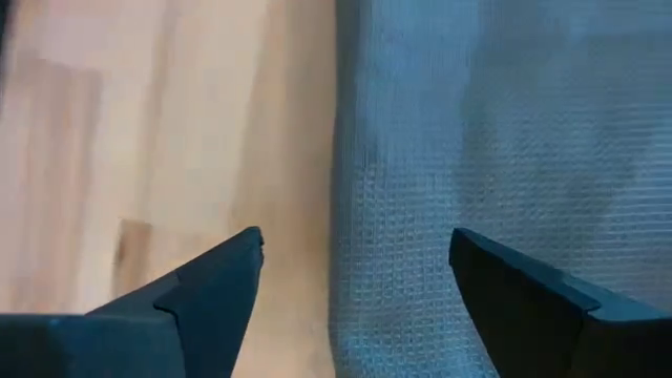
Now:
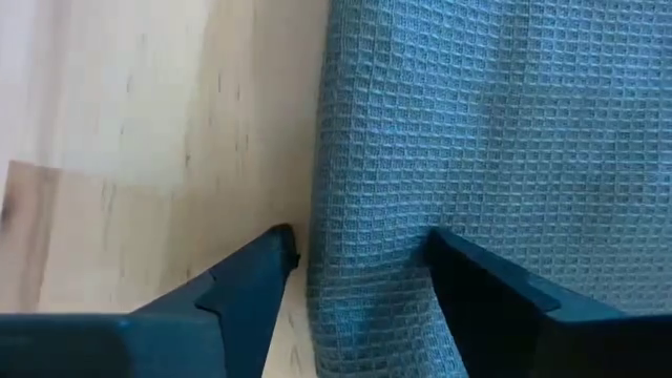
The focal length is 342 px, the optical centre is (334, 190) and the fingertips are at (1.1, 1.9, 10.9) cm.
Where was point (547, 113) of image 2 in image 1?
[507, 184]
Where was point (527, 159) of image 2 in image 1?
[494, 219]
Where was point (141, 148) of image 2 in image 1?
[203, 212]
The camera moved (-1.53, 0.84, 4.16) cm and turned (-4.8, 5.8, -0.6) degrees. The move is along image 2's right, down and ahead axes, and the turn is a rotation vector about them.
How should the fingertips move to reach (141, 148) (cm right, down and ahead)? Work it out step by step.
Same point in image 1: (203, 212)
Lens distortion: small
Without the rotation = (203, 212) rotated by (4.8, -5.8, 0.6) degrees = (162, 182)
Shift in y = 182 - 148 = 34 px
Pixels from centre = 182 - 190 = -8 px
Depth = (focal length · move down - pixels from centre · move ahead) / shift = (342 · 0.84 - (-8) · 4.16) / 34 = (287.28 - (-33.28)) / 34 = 320.56 / 34 = 9.4 cm
Right of the camera = (x - centre x) · depth / focal length = (141 - 334) · 9.4 / 342 = -5.3 cm
Down from the camera = (y - centre y) · depth / focal length = (148 - 190) · 9.4 / 342 = -1.2 cm
Offset = (right, down, depth) - fingertips = (-5.3, -1.2, 9.4) - (1.1, 1.9, 10.9) = (-6.4, -3.1, -1.5) cm
Would closing now pinch that exact spot? no
